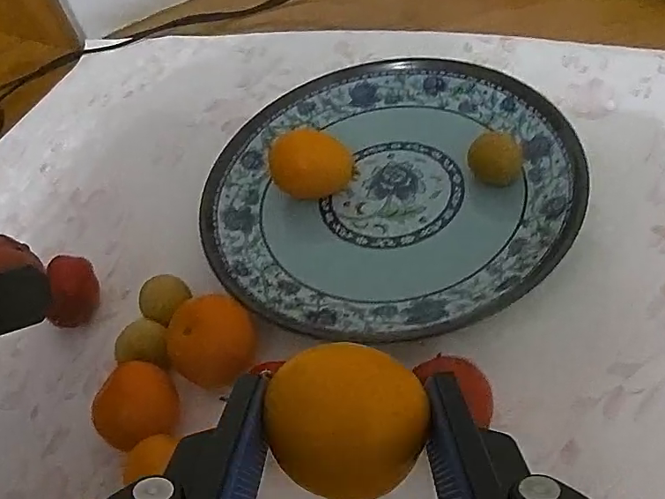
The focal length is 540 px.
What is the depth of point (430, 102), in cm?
28.2
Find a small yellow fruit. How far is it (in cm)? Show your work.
Pixel: (498, 160)
Opposite edges: (469, 152), (522, 165)
Apparent span = √((522 - 469)² + (165 - 152)²) = 55 px
Physical span ≈ 2.4 cm
Depth = focal length × physical span / apparent span = 540 × 2.4 / 55 = 23.6 cm
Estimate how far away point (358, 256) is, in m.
0.23
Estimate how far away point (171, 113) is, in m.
0.34
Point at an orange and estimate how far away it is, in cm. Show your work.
Pixel: (346, 413)
Opposite edges: (266, 390), (419, 451)
Apparent span = √((419 - 266)² + (451 - 390)²) = 165 px
Physical span ≈ 3.4 cm
Depth = focal length × physical span / apparent span = 540 × 3.4 / 165 = 11.1 cm
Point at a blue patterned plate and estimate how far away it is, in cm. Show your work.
Pixel: (419, 250)
Opposite edges: (202, 237), (586, 164)
Apparent span = √((586 - 202)² + (237 - 164)²) = 391 px
Physical span ≈ 17.2 cm
Depth = focal length × physical span / apparent span = 540 × 17.2 / 391 = 23.8 cm
